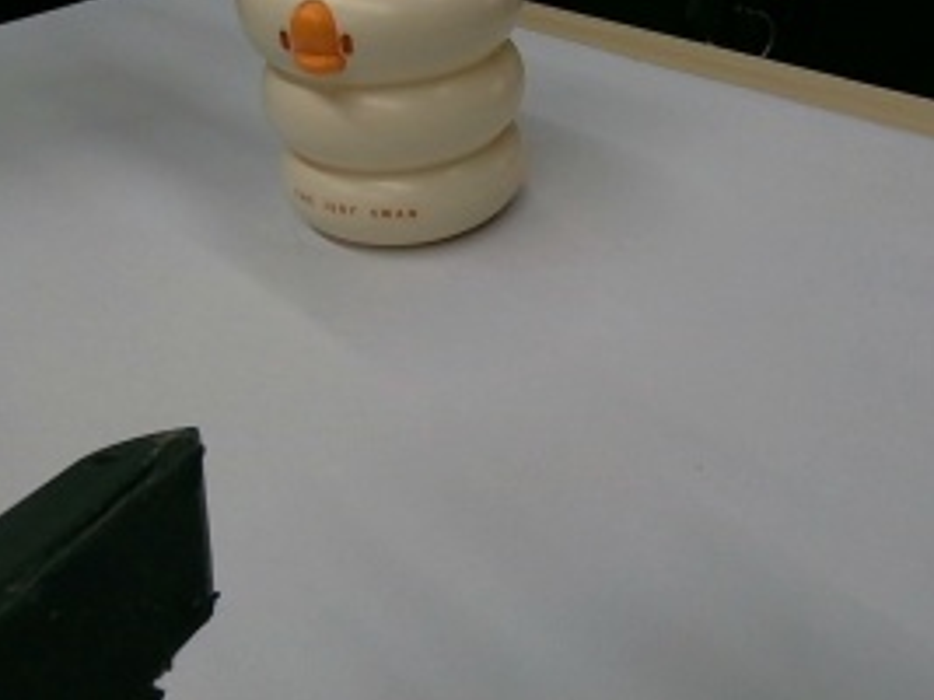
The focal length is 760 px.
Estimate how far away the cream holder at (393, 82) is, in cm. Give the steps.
Actual span ≈ 9.2 cm
Edge pixels: (267, 110), (515, 110)
Span in pixels = 515 − 267 = 248 px
Distance from the camera = focal length × actual span ÷ span in pixels = 760 × 9.2 ÷ 248 = 28.2 cm
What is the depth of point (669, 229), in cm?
30.8
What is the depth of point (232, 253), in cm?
31.2
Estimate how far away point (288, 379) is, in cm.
25.3
